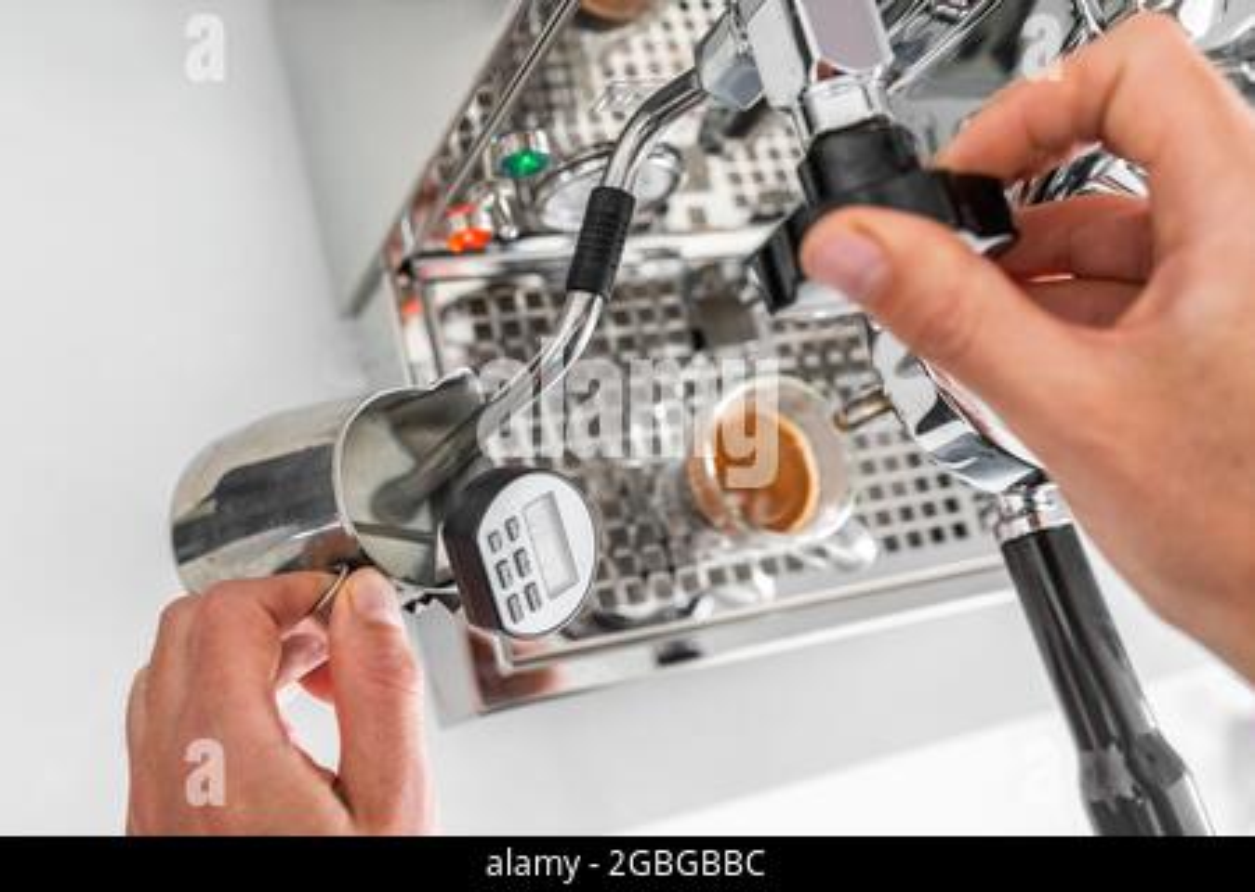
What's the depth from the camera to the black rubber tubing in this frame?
The black rubber tubing has a depth from the camera of 62.0 cm.
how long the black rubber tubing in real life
The longest measurement of the black rubber tubing is around 3.5 cm.
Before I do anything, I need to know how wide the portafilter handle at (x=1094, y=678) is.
The breadth of the portafilter handle at (x=1094, y=678) is about 2.4 cm.
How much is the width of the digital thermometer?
For the digital thermometer, the width is 4.6 cm.
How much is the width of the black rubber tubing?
Side to side, the width of the black rubber tubing is about 1.5 cm.
